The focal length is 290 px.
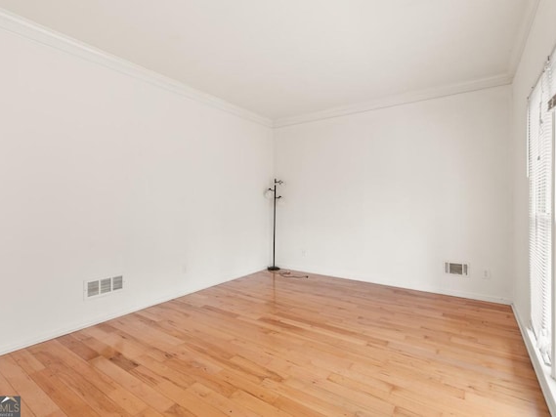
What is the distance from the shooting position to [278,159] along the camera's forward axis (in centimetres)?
542

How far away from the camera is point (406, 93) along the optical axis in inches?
160

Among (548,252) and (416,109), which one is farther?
(416,109)

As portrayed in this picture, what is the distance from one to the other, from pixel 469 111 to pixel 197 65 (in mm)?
3324

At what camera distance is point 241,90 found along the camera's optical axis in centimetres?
395

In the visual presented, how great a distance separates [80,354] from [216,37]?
115 inches

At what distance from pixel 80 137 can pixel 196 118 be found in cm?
155

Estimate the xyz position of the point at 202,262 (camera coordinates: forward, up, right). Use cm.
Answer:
(410, -76, -106)

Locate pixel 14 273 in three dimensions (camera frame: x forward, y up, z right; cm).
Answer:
(236, -54, -217)

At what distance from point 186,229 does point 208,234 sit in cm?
41

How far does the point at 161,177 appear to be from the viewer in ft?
11.6

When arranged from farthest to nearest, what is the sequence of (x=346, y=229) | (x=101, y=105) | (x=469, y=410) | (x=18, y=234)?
1. (x=346, y=229)
2. (x=101, y=105)
3. (x=18, y=234)
4. (x=469, y=410)

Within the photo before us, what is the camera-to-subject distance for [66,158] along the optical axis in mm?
2691

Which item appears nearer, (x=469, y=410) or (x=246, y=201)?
(x=469, y=410)

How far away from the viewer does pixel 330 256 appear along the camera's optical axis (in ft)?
15.8

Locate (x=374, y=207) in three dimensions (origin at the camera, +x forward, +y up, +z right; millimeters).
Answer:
(4410, 13, 1432)

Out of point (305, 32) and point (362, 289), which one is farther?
point (362, 289)

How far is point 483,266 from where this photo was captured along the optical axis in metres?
3.66

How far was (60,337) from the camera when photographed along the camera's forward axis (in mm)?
2588

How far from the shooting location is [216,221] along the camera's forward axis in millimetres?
4306

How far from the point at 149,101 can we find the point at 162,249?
1774 mm

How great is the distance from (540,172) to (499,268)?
1825mm

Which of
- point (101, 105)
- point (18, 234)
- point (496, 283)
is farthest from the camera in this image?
point (496, 283)
